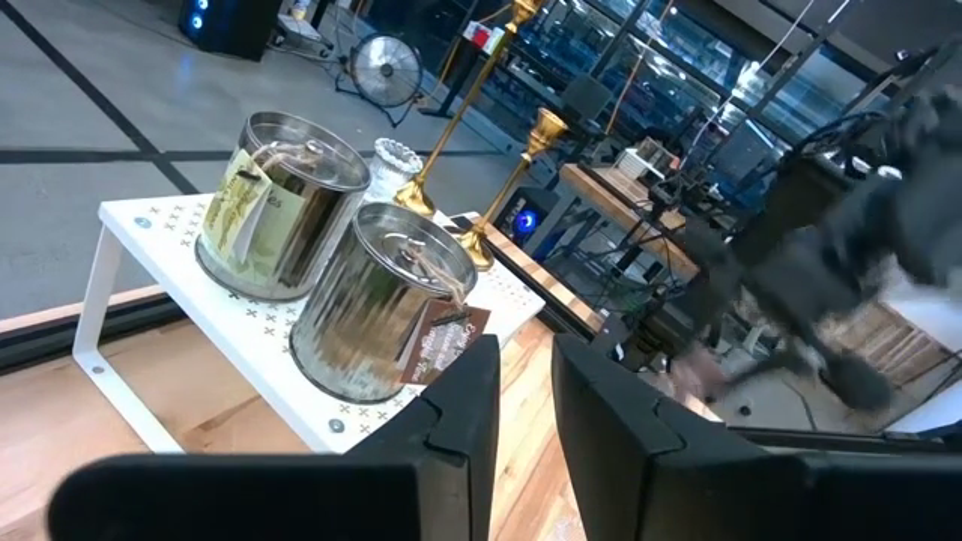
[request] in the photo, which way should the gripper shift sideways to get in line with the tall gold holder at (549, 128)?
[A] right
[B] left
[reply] A
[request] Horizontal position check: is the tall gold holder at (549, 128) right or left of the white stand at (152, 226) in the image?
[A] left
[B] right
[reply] B
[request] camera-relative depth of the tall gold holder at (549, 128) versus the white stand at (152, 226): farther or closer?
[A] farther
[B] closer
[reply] A
